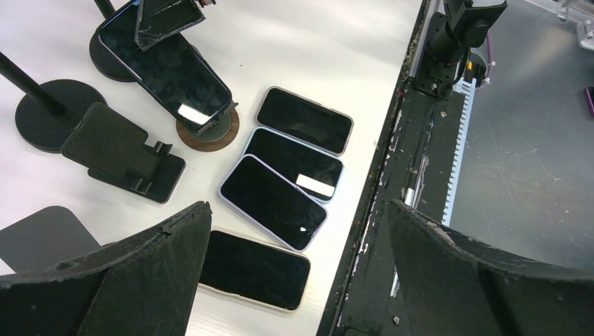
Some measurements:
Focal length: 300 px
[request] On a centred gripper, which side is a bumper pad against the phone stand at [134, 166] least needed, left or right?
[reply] right
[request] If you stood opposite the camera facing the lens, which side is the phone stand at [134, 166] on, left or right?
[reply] right
